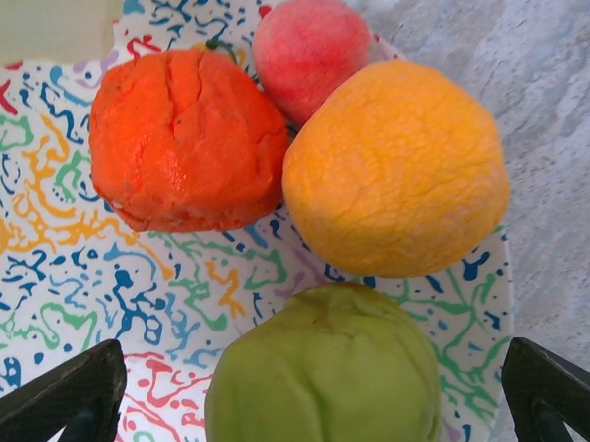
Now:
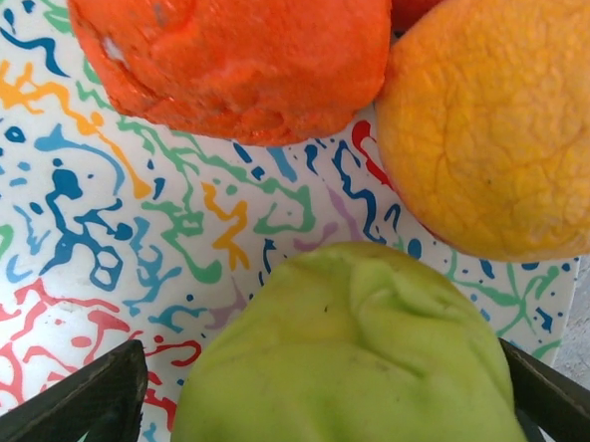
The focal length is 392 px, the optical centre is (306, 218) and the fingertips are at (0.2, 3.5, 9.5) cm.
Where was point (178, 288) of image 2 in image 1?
[200, 336]
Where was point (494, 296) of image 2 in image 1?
[447, 307]
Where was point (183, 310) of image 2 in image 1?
[206, 352]
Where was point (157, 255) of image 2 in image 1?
[183, 316]
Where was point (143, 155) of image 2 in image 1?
[165, 251]
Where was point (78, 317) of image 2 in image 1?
[139, 366]
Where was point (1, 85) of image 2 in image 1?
[82, 226]
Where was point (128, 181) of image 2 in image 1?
[158, 269]
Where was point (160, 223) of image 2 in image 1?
[182, 293]
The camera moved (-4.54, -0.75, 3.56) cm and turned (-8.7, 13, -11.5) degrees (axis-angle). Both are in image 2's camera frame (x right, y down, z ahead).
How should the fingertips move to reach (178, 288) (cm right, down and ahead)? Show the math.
Match in image 1: (200, 336)
Lens distortion: small
Corrected for the turn = (200, 336) rotated by (8.7, -13, 11.5) degrees = (84, 248)
Disparity in x = 84 - 178 = -94 px
Pixels from centre = 84 - 306 = -222 px
Depth = (focal length · move right - pixels from centre · move ahead) / disparity = (392 · (-4.54) - (-222) · 3.56) / (-94) = (-1779.68 - (-790.32)) / (-94) = -989.36 / (-94) = 10.5 cm
Right of the camera = (x - centre x) · depth / focal length = (178 - 306) · 10.5 / 392 = -3.4 cm
Down from the camera = (y - centre y) · depth / focal length = (288 - 218) · 10.5 / 392 = 1.9 cm
From the fingertips = (right, down, depth) - fingertips = (-3.4, 1.9, 10.5) - (0.2, 3.5, 9.5) = (-3.6, -1.6, 1.0) cm
Would closing now pinch that exact spot? no
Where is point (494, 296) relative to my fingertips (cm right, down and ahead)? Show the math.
Match in image 1: (447, 307)
Lens distortion: small
Corrected for the turn = (447, 307) rotated by (8.7, -13, 11.5) degrees = (338, 259)
Disparity in x = 338 - 494 = -156 px
Pixels from centre = 338 - 306 = 32 px
Depth = (focal length · move right - pixels from centre · move ahead) / disparity = (392 · (-4.54) - 32 · 3.56) / (-156) = (-1779.68 - 113.92) / (-156) = -1893.6 / (-156) = 12.1 cm
Right of the camera = (x - centre x) · depth / focal length = (494 - 306) · 12.1 / 392 = 5.8 cm
Down from the camera = (y - centre y) · depth / focal length = (296 - 218) · 12.1 / 392 = 2.4 cm
From the fingertips = (right, down, depth) - fingertips = (5.8, 2.4, 12.1) - (0.2, 3.5, 9.5) = (5.6, -1.1, 2.6) cm
Would closing now pinch that exact spot? no
